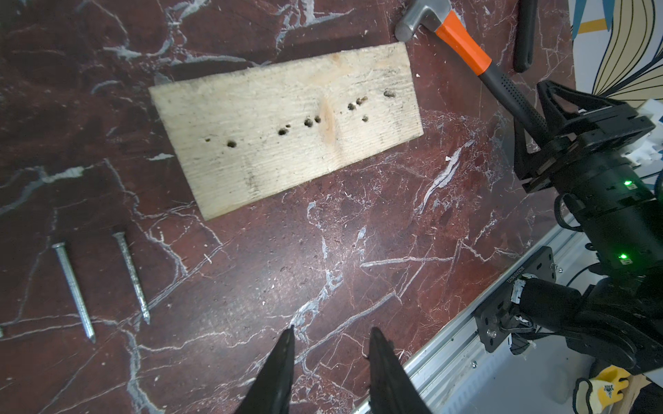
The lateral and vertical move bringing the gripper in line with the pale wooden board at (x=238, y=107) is 0.061 meters to the left and 0.073 meters up.
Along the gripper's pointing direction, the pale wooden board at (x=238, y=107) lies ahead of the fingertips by 0.103 meters.
